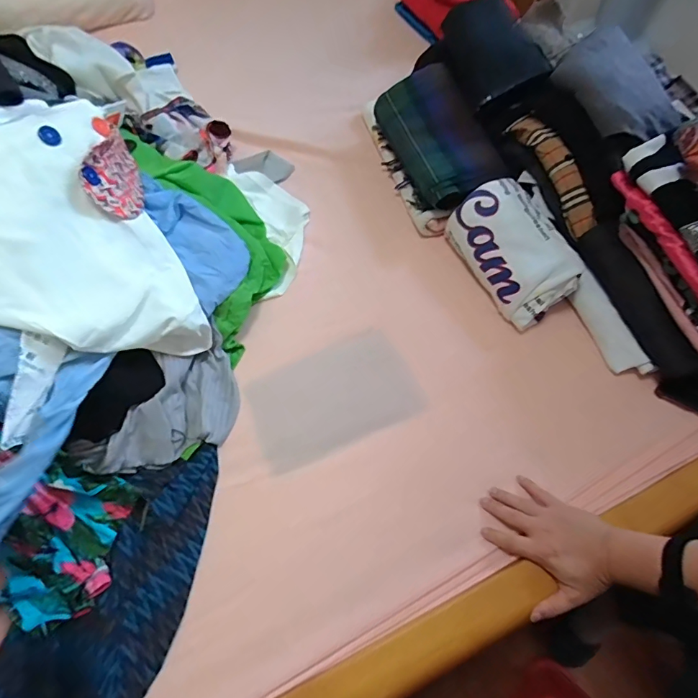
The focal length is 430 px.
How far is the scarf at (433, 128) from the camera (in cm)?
86.3
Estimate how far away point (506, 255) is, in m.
0.72
